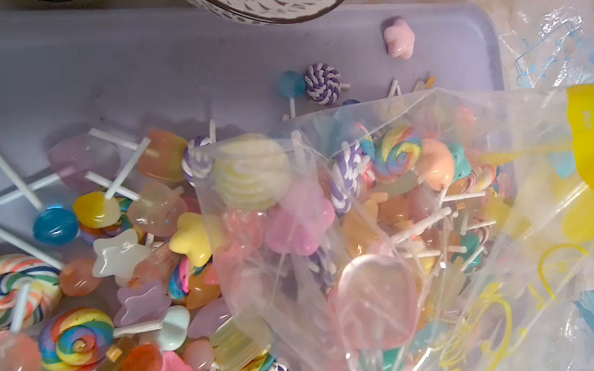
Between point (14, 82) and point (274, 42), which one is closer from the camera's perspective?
point (14, 82)

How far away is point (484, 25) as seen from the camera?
0.29m

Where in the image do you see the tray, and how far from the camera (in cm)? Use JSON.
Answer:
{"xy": [22, 75], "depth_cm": 16.8}

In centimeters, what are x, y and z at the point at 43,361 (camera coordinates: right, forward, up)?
(-9.6, 15.9, -6.5)

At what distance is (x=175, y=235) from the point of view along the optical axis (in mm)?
175

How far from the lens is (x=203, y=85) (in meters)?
0.20

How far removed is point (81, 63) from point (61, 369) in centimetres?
11.8

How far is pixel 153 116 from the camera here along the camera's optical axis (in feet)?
0.61

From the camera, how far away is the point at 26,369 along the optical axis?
155mm

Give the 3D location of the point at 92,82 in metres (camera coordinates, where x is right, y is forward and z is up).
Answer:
(-0.085, 0.176, 0.041)

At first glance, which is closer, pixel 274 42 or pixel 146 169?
pixel 146 169

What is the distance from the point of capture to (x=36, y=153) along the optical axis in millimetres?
168

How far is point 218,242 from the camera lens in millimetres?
175

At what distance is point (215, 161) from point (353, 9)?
5.13 inches

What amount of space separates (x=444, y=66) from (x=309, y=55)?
11.9cm

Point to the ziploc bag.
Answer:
(491,279)

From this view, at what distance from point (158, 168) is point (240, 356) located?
0.302ft

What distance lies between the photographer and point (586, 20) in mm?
368
